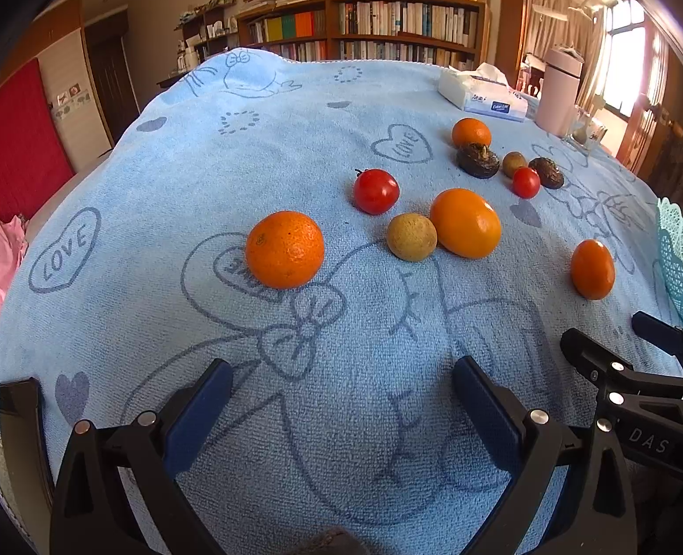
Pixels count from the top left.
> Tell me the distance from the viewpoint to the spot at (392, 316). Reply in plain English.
I'd estimate 4.9 inches.
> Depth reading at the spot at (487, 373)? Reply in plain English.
About 4.1 inches from the camera.
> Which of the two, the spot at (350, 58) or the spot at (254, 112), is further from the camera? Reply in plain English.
The spot at (350, 58) is further.
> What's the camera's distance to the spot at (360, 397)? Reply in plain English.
Roughly 4.0 inches from the viewpoint.
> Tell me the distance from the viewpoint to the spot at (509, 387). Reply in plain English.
3.9 inches, roughly.
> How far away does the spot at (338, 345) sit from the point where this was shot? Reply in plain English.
4.6 inches or so.
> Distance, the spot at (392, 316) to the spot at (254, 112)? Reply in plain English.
Around 11.7 inches.
